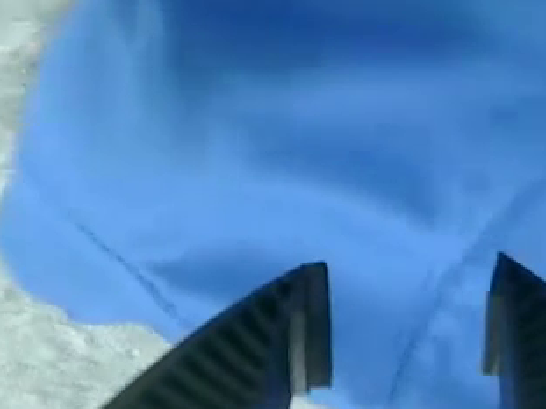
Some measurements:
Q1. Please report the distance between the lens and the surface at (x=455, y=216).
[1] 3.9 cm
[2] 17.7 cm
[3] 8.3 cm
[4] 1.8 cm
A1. [2] 17.7 cm

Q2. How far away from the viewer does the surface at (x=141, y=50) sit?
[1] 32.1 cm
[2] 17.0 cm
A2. [2] 17.0 cm

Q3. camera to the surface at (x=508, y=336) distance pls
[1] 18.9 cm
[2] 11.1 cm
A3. [2] 11.1 cm

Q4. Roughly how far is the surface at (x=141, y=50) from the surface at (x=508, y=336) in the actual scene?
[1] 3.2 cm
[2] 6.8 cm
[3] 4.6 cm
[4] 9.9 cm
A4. [4] 9.9 cm

